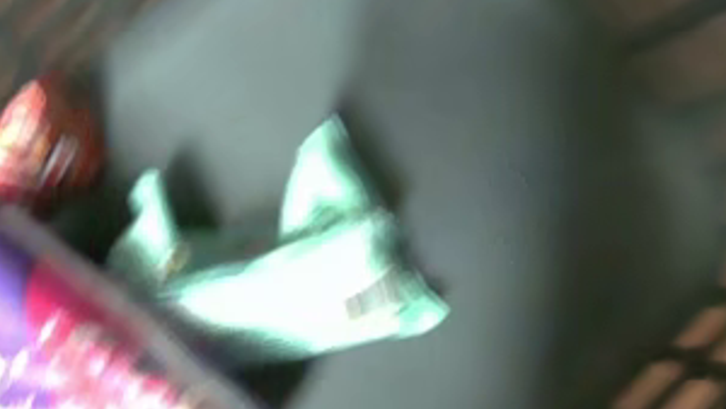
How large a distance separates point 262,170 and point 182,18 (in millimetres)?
66

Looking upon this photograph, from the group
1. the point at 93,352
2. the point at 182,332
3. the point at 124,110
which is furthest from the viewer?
the point at 124,110

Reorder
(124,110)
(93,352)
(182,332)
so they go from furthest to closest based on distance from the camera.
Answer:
(124,110), (182,332), (93,352)

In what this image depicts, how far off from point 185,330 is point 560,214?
0.152m

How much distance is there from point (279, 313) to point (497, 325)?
94 mm

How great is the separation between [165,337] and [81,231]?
0.076 metres

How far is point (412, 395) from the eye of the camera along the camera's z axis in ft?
1.010

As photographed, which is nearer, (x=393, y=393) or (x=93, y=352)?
(x=93, y=352)

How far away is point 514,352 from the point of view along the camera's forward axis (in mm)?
312

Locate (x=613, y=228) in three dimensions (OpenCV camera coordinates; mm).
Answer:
(98, 9, 316)

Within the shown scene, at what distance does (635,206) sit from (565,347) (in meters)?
0.062

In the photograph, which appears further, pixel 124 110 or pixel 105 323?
pixel 124 110

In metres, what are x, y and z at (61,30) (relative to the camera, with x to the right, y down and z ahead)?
(-0.097, -0.056, 0.246)

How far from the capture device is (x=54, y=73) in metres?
0.267

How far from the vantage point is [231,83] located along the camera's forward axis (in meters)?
0.302

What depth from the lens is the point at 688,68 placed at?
285mm

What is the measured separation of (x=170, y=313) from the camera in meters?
0.256

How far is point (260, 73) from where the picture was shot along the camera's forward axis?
303mm

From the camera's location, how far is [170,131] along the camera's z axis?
0.299 metres

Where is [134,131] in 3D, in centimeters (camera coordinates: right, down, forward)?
(-8.8, -2.8, 29.7)

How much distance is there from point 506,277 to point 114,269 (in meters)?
0.148

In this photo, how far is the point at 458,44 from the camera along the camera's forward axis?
1.019ft
